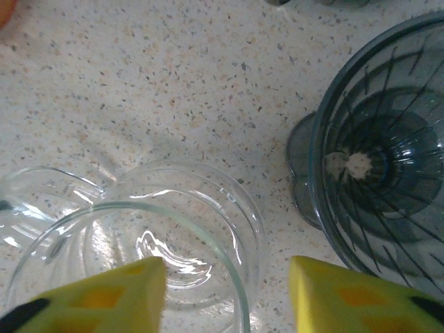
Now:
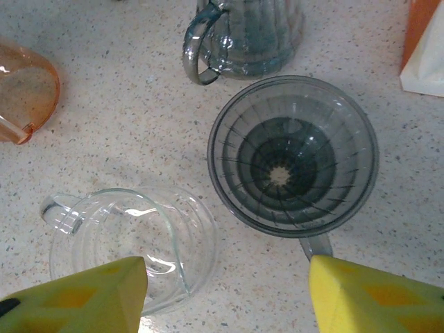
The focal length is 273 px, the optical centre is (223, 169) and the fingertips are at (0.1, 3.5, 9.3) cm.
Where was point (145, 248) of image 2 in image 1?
[155, 243]
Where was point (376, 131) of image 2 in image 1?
out of view
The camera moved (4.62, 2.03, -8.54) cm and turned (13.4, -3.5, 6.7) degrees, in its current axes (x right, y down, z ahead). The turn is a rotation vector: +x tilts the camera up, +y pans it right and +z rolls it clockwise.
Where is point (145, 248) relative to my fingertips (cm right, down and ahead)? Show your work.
In image 1: (155, 243)
Lens distortion: small
With the camera's turn undone = (155, 243) rotated by (-13.4, 3.5, -6.7) degrees = (180, 323)
Parallax in y = 323 - 248 = 75 px
Pixels from centre = 323 - 169 = 154 px
Depth = (focal length * move down - pixels from centre * move ahead) / parallax = (273 * 2.03 - 154 * (-8.54)) / 75 = (554.19 - (-1315.16)) / 75 = 1869.35 / 75 = 24.9 cm
Right of the camera = (x - centre x) * depth / focal length = (145 - 223) * 24.9 / 273 = -7.1 cm
Down from the camera = (y - centre y) * depth / focal length = (248 - 169) * 24.9 / 273 = 7.2 cm
From the fingertips = (right, down, depth) - fingertips = (-7.1, 7.2, 24.9) - (0.1, 3.5, 9.3) = (-7.2, 3.7, 15.6) cm
If I closed now, would that point be between the fingertips? no
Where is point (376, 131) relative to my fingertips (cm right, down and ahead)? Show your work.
In image 1: out of view, so can't triangulate
Estimated depth ≈ 24.9 cm
Right of the camera ≈ 14.2 cm
Down from the camera ≈ -3.5 cm
From the fingertips = (right, down, depth) - fingertips = (14.2, -3.5, 24.9) - (0.1, 3.5, 9.3) = (14.1, -7.0, 15.6) cm
If I closed now, would that point be between the fingertips? no
